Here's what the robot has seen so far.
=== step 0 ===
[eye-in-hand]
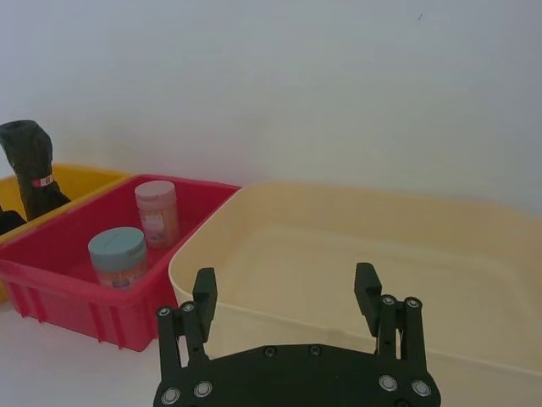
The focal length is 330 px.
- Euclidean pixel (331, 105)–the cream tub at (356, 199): 5.0 inches.
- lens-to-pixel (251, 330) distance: 8.7 inches.
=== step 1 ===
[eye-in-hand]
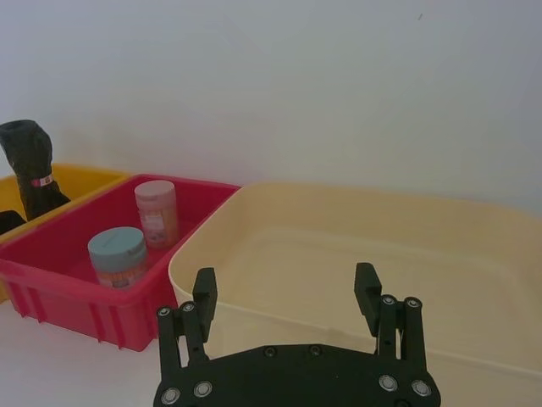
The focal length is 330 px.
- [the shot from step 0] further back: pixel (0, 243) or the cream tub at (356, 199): The cream tub at (356, 199).
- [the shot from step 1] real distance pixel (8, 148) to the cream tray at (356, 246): 17.6 inches.
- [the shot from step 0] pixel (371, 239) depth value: 17.7 inches.
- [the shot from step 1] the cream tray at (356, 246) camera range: 17.5 inches.
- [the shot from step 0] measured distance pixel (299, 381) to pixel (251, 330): 4.9 inches.
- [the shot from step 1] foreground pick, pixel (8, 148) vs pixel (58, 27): Pixel (8, 148).
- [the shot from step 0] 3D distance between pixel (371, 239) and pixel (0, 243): 16.6 inches.
